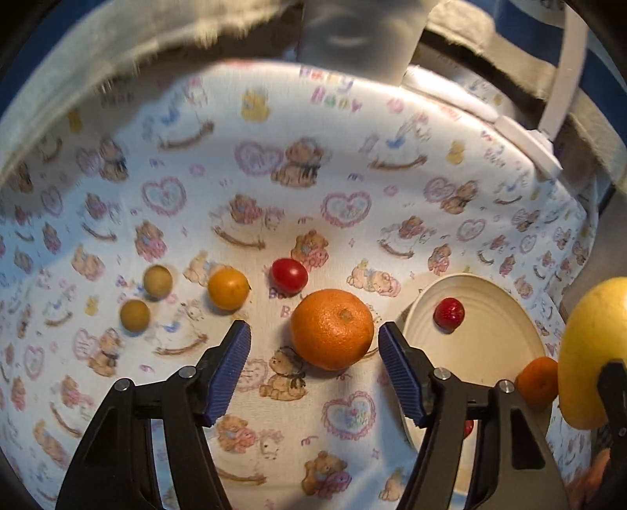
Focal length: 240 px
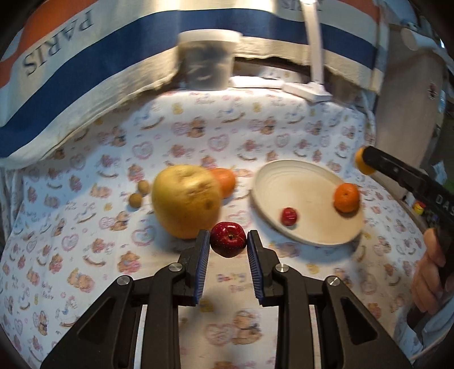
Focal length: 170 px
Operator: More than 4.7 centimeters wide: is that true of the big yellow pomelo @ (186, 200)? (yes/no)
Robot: yes
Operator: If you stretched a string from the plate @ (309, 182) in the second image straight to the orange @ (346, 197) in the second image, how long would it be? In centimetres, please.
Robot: My estimate is 8.5 centimeters.
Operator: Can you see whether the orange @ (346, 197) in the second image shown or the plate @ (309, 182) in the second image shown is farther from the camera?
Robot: I think the plate.
